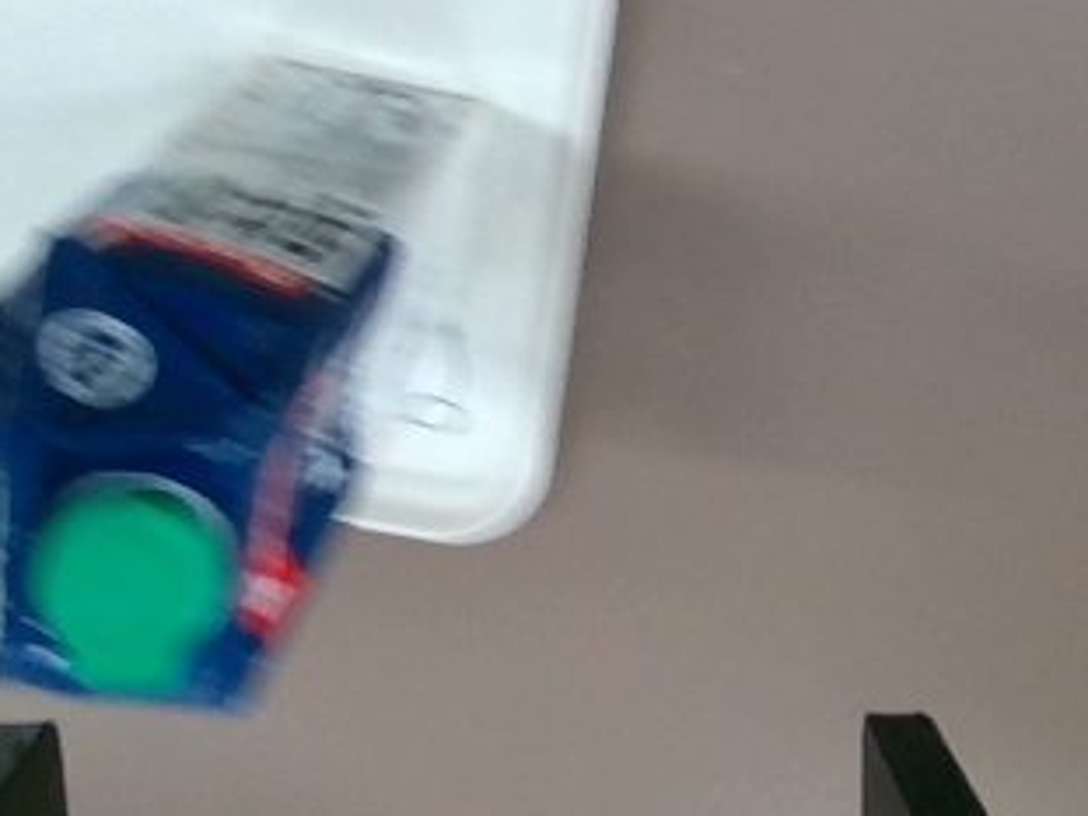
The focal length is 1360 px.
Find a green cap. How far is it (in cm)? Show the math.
Pixel: (131, 572)
Endpoints: (132, 478), (132, 688)
Span in the image = 688 - 478 = 210 px
Real span ~ 3.8 cm
Depth = focal length * real span / span in the image = 1360 * 3.8 / 210 = 24.6 cm
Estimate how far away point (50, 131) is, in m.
0.429
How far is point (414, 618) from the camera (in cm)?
48.5
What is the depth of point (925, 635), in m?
0.460
